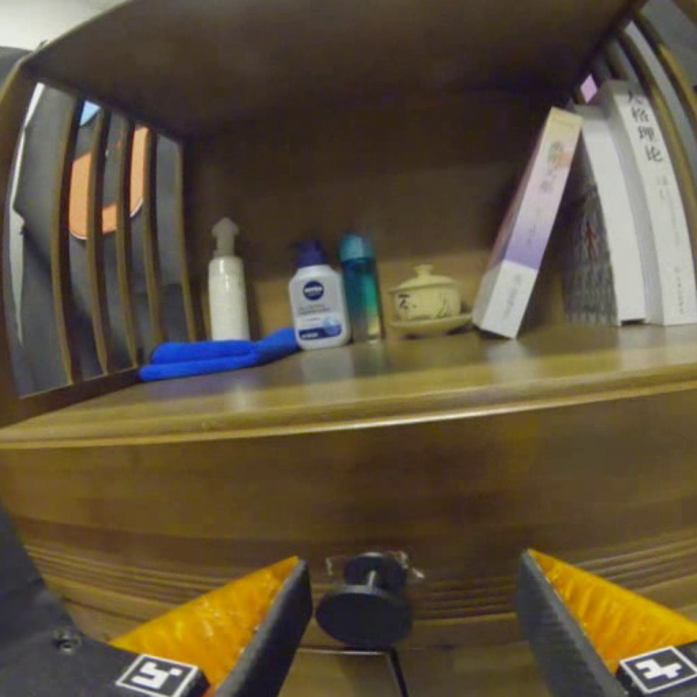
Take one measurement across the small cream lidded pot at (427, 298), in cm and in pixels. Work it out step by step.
True size ≈ 7.4 cm
Edges: (389, 303), (461, 297)
Apparent size = √((461 − 389)² + (303 − 297)²) = 72 px
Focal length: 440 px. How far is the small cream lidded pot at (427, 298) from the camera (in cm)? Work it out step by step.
Distance = focal length × true size ÷ apparent size = 440 × 7.4 ÷ 72 = 45.2 cm
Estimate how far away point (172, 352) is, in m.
0.396
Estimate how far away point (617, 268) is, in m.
0.331
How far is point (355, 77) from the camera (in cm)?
38.4
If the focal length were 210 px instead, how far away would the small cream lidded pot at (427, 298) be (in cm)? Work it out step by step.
Distance = focal length × true size ÷ apparent size = 210 × 7.4 ÷ 72 = 21.6 cm
